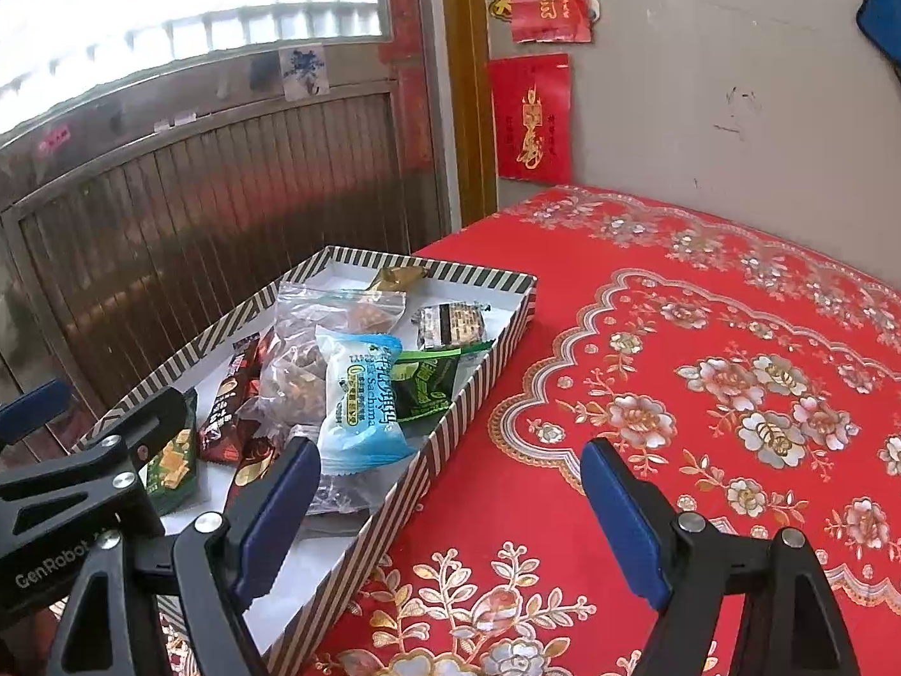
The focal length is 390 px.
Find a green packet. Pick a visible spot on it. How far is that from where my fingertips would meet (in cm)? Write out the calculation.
Where the fingertips would meet: pixel (453, 443), depth ≈ 12.9 cm
Green packet: pixel (420, 377), depth ≈ 23.5 cm
Ahead = object depth − fingertip depth = 23.5 − 12.9 = 10.6 cm
Right of the fingertips ≈ -1.9 cm
Down from the fingertips ≈ -1.1 cm
Straight-line distance = √(ahead² + right² + down²) = √(10.6² + (-1.9)² + (-1.1)²) = 10.8 cm
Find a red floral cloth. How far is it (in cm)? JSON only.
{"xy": [757, 377], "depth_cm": 24.0}
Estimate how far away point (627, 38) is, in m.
0.474
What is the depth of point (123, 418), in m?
0.096
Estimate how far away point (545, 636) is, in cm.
13.0
